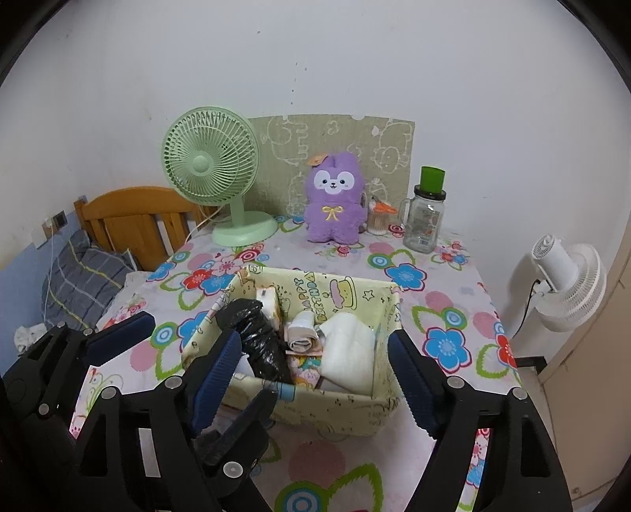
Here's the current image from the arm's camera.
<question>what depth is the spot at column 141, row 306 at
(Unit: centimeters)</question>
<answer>approx. 37.7 centimeters</answer>
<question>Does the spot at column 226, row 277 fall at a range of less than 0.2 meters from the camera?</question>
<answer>no</answer>
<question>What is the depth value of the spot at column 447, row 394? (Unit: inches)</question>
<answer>approx. 2.7 inches</answer>
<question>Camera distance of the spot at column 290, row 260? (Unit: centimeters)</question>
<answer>approx. 49.6 centimeters</answer>
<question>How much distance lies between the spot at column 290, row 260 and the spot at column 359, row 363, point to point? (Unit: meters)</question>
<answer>approx. 0.292 meters</answer>
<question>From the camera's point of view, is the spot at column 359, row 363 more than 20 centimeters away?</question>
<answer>yes</answer>
